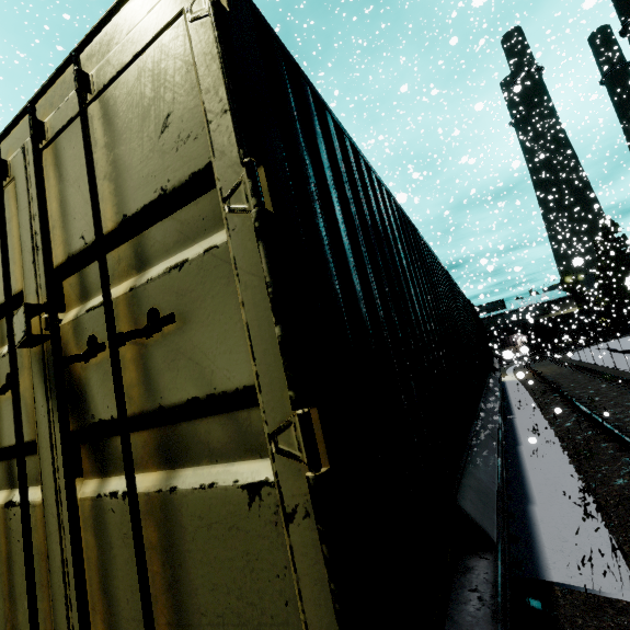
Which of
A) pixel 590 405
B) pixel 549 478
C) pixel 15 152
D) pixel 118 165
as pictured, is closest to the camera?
pixel 118 165

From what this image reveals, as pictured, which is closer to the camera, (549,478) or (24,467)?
(24,467)

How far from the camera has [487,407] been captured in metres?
5.17

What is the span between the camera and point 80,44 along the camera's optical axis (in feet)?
4.89

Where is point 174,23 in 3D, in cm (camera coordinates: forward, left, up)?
(125, 50, 102)

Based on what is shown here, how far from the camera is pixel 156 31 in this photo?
1.28 metres

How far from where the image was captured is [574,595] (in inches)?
135

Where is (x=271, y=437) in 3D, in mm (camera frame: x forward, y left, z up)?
(928, 119, -331)

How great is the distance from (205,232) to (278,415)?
2.11ft

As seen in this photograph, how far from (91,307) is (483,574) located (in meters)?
2.14

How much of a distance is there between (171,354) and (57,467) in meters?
0.81

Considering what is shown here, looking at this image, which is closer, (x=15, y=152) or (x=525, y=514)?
(x=15, y=152)

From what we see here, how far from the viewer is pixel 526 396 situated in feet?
52.3

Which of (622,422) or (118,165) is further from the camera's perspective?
(622,422)

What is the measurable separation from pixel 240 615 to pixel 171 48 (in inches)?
72.2

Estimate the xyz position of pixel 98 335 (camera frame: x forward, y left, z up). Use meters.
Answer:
(1.35, 0.85, -0.08)

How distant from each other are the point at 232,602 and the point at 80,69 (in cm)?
201

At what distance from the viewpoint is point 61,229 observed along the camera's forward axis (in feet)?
4.98

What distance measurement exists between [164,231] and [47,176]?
2.80 ft

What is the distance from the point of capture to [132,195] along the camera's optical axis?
1.30 meters

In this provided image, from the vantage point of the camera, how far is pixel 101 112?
1430 mm

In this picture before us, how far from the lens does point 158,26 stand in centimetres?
127

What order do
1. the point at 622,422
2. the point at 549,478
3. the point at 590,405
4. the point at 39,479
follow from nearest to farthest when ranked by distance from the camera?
the point at 39,479
the point at 549,478
the point at 622,422
the point at 590,405
